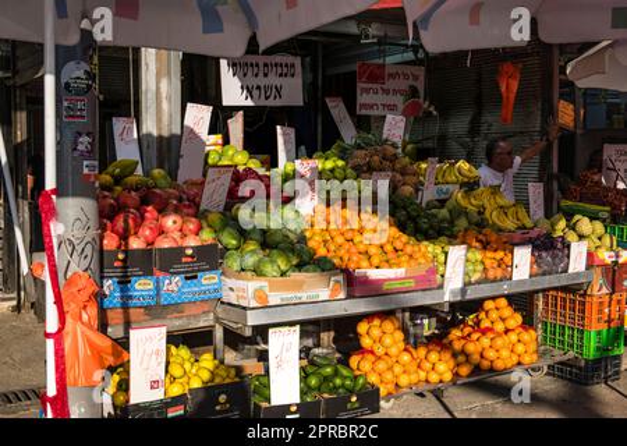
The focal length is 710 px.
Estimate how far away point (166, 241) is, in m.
4.391
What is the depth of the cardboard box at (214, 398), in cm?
427.3
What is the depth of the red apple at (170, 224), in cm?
466.0
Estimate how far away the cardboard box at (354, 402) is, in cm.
470.3
